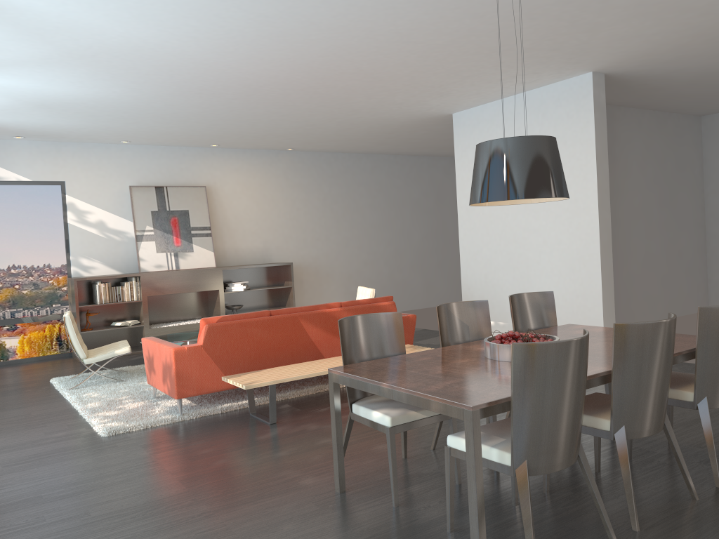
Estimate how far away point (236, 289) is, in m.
10.078
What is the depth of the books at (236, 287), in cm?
1009.6
